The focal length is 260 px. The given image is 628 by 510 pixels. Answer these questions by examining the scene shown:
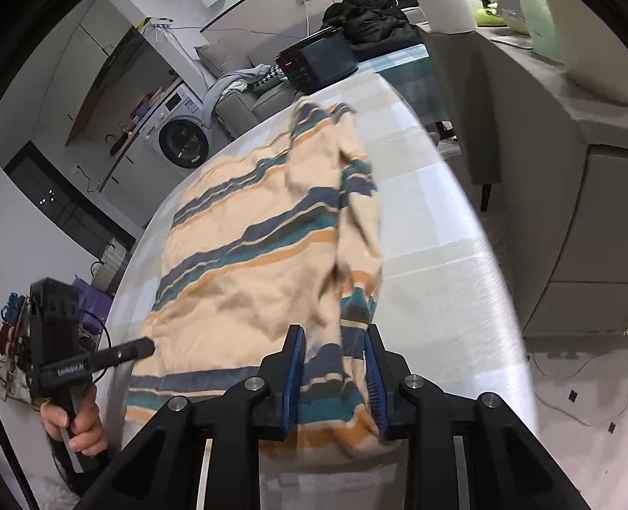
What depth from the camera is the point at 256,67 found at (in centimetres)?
150.8

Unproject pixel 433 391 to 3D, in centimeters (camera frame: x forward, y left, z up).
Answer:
(6.5, -3.7, -4.2)

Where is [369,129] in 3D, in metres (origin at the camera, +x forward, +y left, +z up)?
(0.266, -0.061, 0.145)

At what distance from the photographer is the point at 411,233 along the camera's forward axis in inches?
6.21

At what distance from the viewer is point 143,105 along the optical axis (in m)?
1.798

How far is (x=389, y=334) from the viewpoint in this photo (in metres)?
0.128

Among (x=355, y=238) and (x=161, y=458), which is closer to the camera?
(x=161, y=458)

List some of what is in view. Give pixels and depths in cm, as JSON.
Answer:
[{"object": "washer", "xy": [184, 140], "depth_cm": 197.6}, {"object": "sofa", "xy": [251, 105], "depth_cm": 157.1}, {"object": "dark box", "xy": [318, 63], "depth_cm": 77.4}]

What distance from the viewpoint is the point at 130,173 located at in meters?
2.358

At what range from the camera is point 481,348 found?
0.097 metres

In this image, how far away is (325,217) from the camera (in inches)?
6.99

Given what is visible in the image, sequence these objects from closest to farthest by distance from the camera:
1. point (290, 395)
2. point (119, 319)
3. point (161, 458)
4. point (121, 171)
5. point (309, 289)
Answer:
point (161, 458) < point (290, 395) < point (309, 289) < point (119, 319) < point (121, 171)

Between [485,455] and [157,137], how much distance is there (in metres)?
2.662

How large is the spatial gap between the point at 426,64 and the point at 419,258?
2.926 ft

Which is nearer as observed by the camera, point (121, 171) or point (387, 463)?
point (387, 463)

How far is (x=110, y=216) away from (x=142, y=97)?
1.662 meters

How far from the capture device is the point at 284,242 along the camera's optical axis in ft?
0.610

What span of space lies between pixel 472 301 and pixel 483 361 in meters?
0.032
